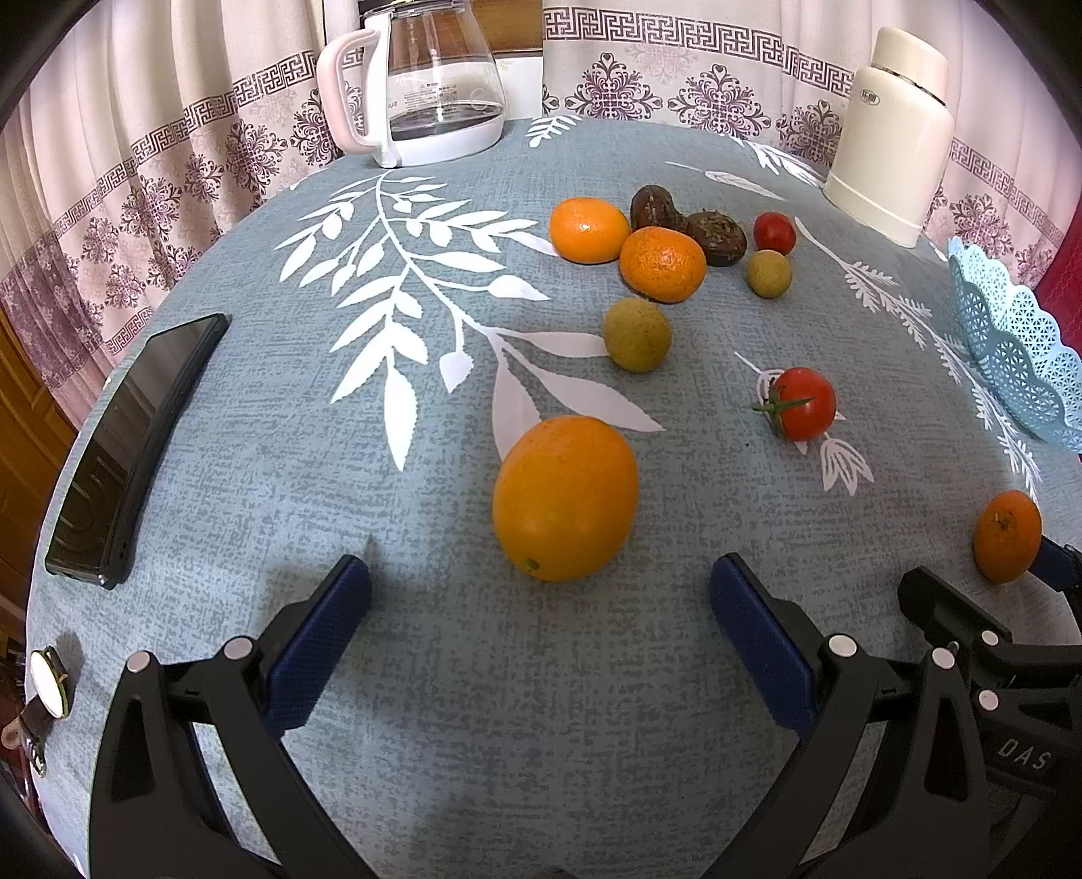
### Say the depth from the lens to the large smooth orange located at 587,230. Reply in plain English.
In this image, the depth of the large smooth orange located at 587,230 is roughly 18.2cm.

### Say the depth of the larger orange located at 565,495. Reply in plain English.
In this image, the depth of the larger orange located at 565,495 is roughly 9.2cm.

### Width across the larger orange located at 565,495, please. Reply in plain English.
The breadth of the larger orange located at 565,495 is about 3.6cm.

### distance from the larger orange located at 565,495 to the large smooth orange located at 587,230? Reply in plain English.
The larger orange located at 565,495 and the large smooth orange located at 587,230 are 14.7cm apart.

